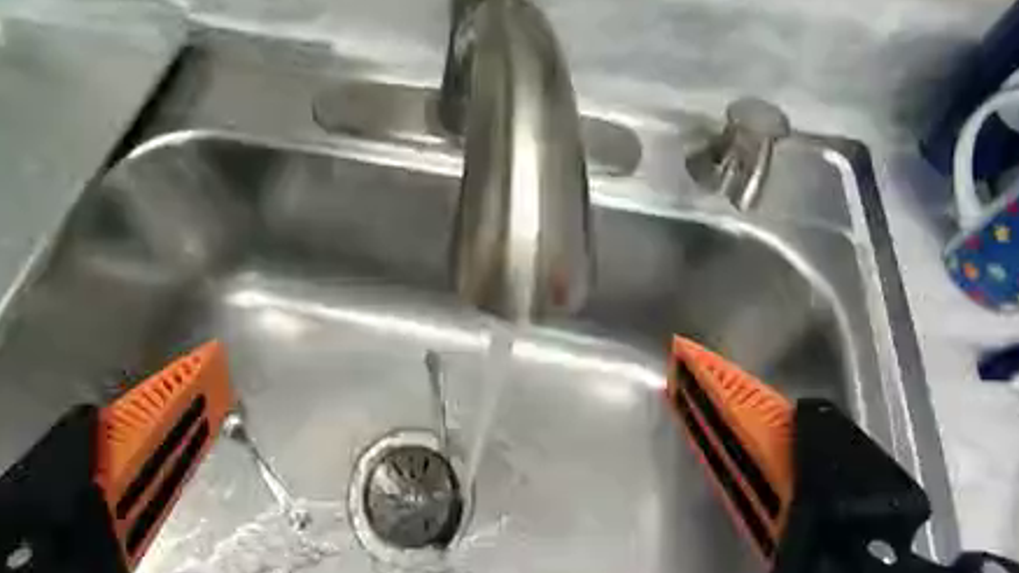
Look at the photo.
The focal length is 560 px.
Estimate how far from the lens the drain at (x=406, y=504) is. The drain at (x=406, y=504) has a depth from the camera of 508 millimeters.
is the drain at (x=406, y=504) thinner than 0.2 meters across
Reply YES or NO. YES
